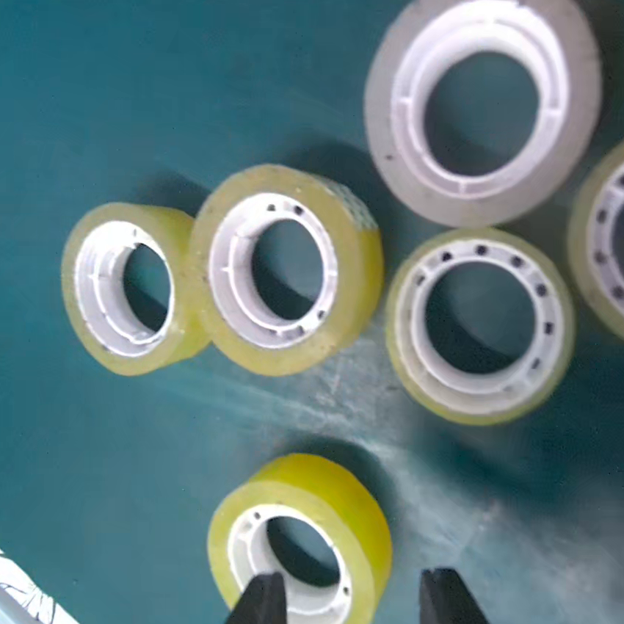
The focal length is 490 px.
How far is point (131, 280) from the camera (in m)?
0.156
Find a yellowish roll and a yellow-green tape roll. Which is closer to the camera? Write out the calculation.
Yellowish roll: pixel (134, 349), depth ~ 14.3 cm
Yellow-green tape roll: pixel (468, 398), depth ~ 11.3 cm
Comparison: 11.3 < 14.3
Closer: yellow-green tape roll
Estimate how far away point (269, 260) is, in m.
0.142
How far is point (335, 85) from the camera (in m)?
0.129
